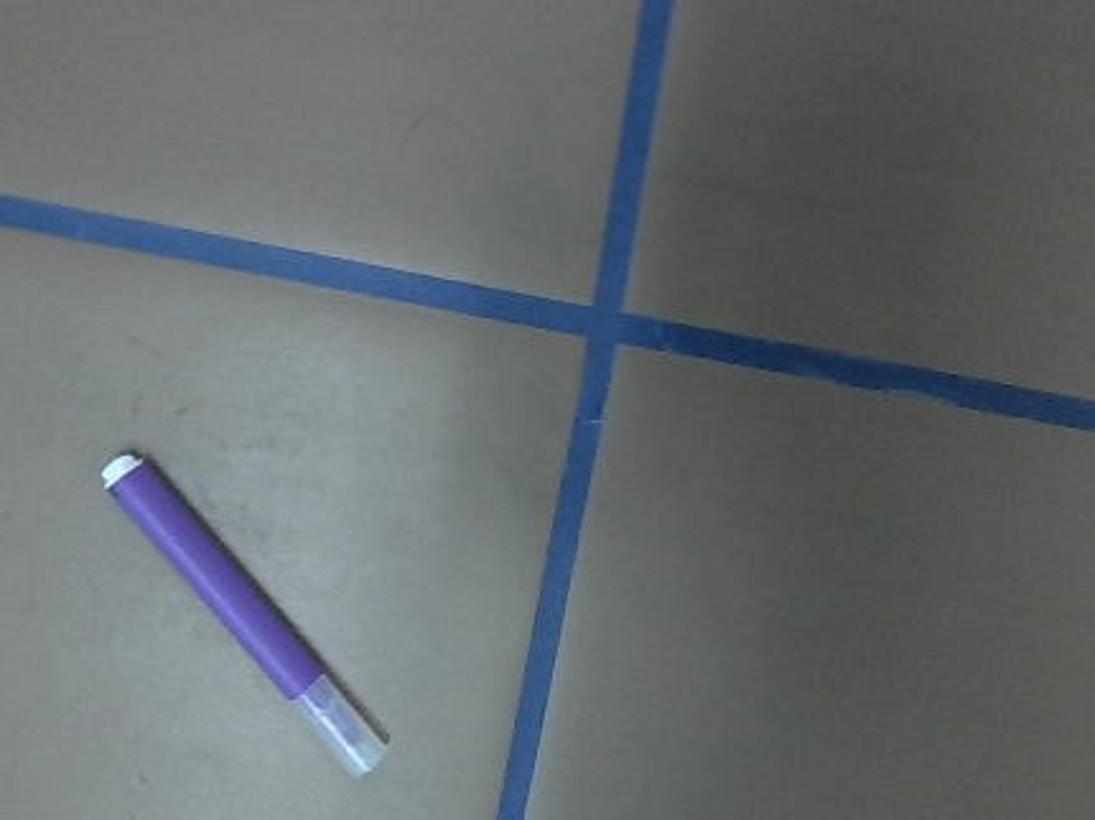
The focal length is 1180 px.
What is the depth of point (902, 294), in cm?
38.8
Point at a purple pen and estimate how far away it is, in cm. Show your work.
Location: (141, 487)
Edge pixels: (114, 458), (376, 764)
Apparent size = √((376 − 114)² + (764 − 458)²) = 403 px
True size ≈ 13.5 cm
Distance from the camera = focal length × true size ÷ apparent size = 1180 × 13.5 ÷ 403 = 39.5 cm
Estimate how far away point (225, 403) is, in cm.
39.2
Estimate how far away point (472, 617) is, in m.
0.41
